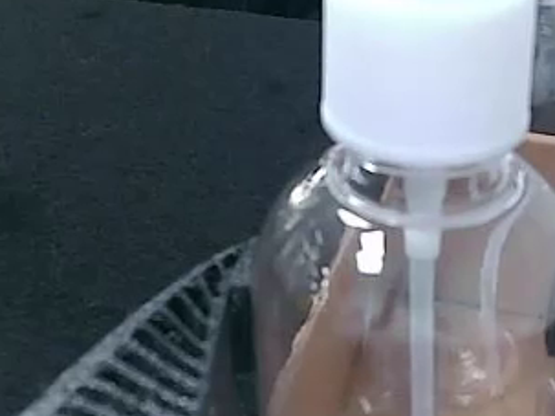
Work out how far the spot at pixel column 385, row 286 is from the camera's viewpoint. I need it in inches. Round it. 4
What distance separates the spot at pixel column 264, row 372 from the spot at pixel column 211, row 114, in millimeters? 162
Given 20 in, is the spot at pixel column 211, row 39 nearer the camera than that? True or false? true
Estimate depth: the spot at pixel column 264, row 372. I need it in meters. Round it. 0.11
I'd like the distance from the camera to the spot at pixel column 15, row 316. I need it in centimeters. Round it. 20
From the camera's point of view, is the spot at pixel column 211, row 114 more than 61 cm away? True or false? false
